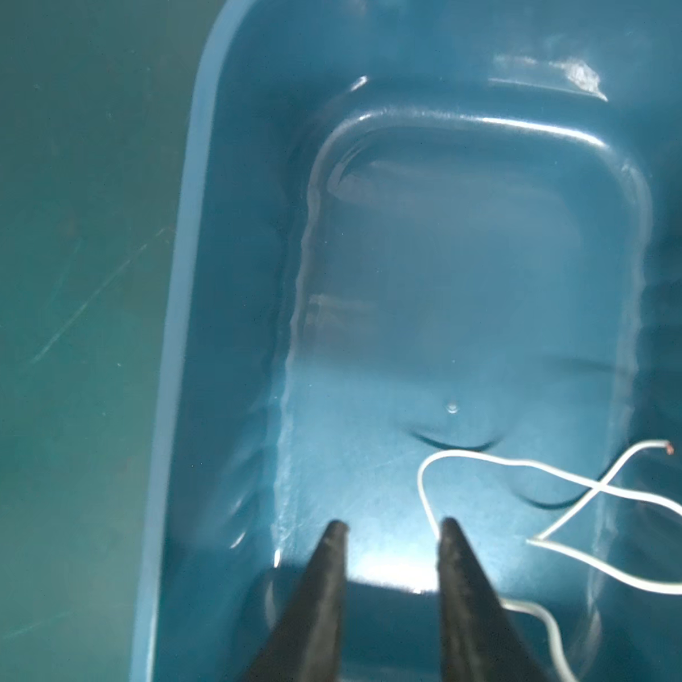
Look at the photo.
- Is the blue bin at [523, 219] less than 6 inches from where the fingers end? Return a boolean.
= true
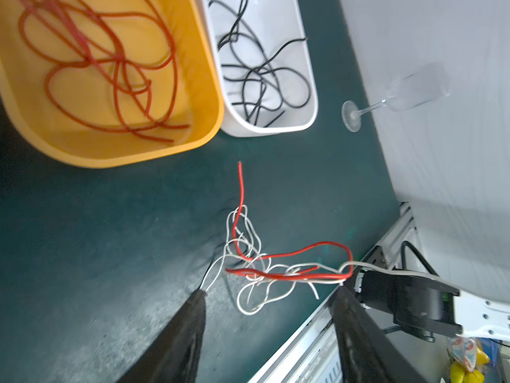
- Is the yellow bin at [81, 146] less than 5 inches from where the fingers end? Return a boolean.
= false
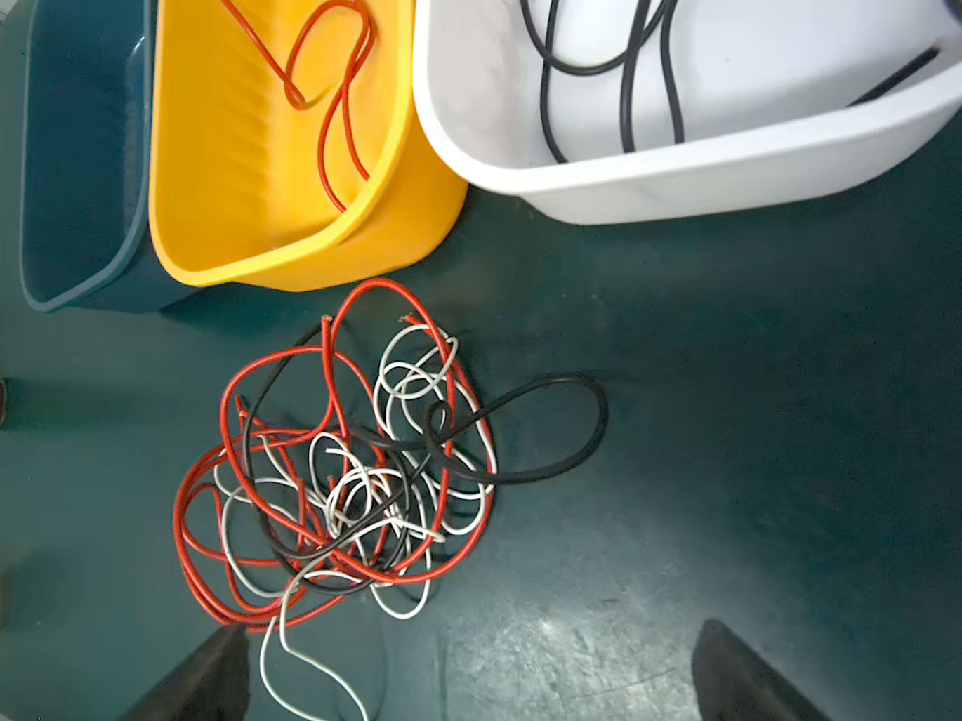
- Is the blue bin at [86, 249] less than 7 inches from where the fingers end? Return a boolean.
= false
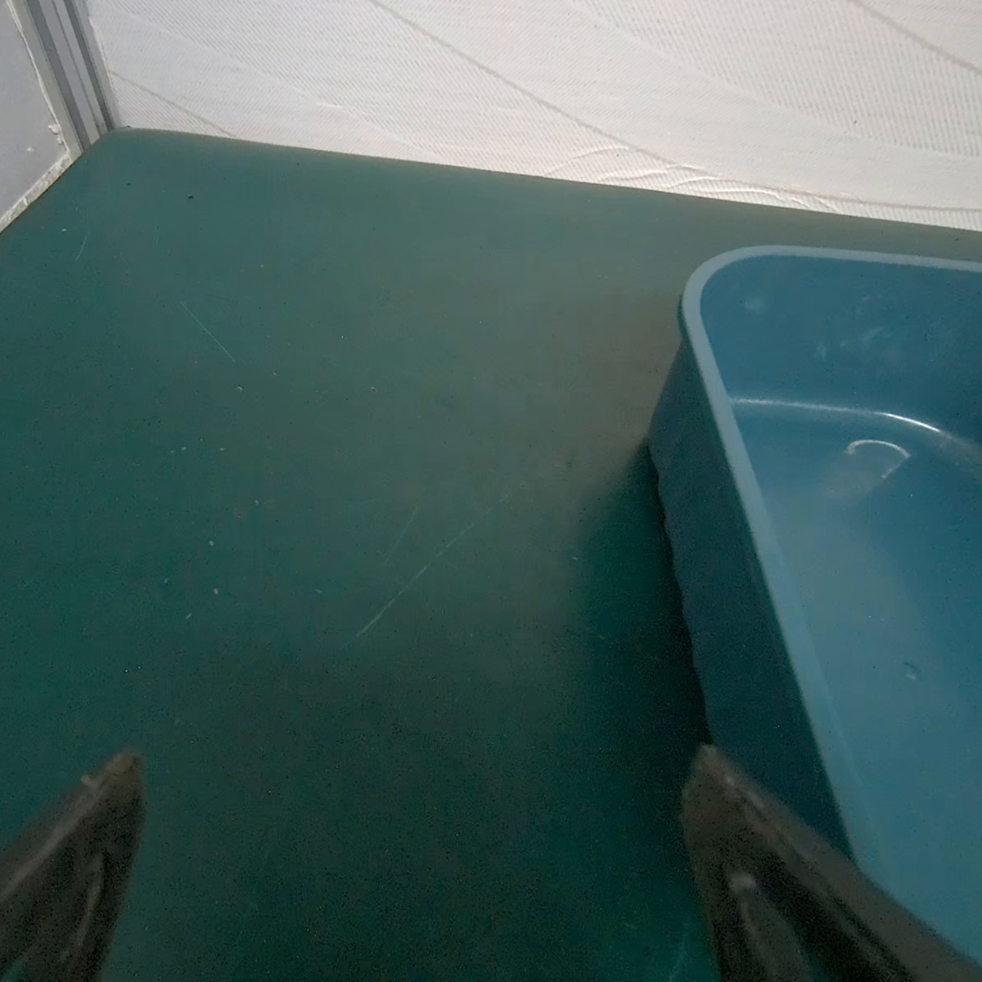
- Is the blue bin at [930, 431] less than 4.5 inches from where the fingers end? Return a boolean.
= false
